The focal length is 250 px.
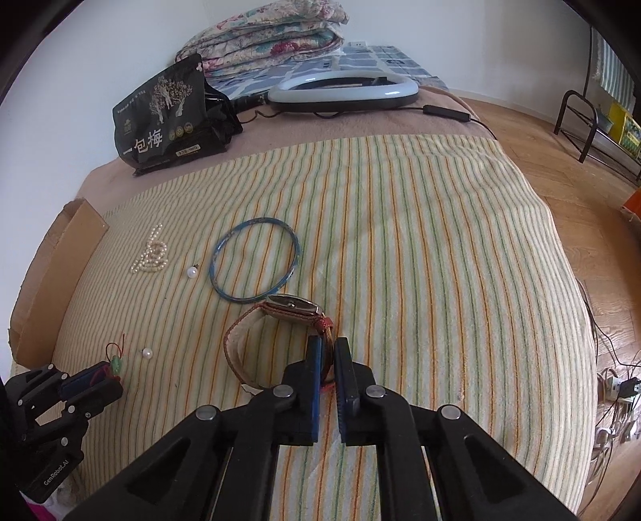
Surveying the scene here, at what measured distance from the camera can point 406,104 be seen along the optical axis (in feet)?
0.925

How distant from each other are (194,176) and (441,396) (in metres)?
0.330

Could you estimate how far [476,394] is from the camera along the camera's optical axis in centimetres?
10.6

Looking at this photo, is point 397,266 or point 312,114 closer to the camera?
point 397,266

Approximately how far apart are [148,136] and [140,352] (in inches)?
13.59

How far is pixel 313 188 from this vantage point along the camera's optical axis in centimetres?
20.3

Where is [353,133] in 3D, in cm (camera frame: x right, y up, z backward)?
(3.7, 17.0, -25.6)

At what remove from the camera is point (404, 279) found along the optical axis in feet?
0.490

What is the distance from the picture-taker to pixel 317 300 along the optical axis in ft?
0.501

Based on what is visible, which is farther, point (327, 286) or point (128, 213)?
point (128, 213)

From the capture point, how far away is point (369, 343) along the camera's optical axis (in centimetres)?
13.4

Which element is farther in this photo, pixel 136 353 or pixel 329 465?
pixel 136 353

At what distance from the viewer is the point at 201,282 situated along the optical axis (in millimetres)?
174

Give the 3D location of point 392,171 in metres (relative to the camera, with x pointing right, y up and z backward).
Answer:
(0.063, 0.094, -0.200)

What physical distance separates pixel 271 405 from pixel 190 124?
35.4 centimetres

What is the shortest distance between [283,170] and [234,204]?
2.34 inches

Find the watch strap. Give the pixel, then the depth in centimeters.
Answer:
[327, 327], 13.3 centimeters

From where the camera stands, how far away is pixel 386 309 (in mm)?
142
